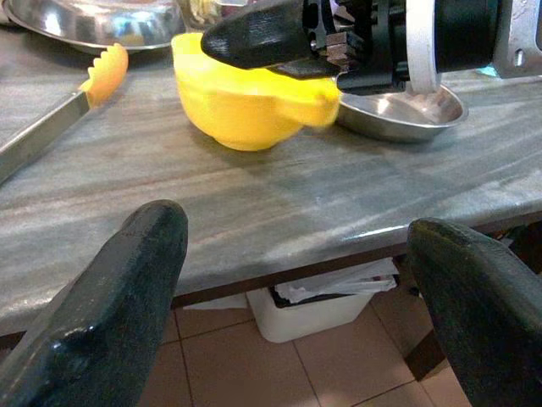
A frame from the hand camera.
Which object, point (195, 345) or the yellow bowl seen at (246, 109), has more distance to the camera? Point (195, 345)
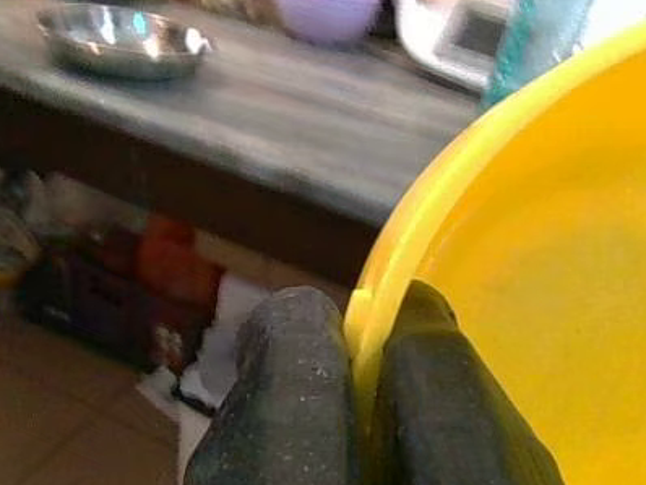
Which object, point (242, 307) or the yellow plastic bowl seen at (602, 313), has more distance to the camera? Point (242, 307)
